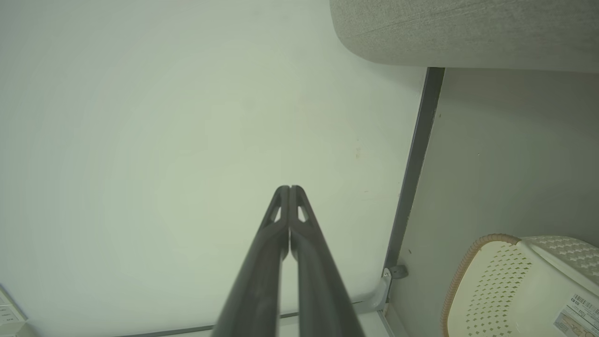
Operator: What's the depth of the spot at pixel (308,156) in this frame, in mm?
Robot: 617 mm.
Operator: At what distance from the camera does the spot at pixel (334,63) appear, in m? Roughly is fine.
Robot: 0.51 m.
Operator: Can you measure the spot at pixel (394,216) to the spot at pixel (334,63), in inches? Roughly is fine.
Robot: 20 in.
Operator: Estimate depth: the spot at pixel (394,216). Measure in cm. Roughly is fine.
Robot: 77 cm.
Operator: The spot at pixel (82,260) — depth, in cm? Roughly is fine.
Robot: 64 cm.
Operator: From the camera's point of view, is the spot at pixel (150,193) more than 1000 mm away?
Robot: No.
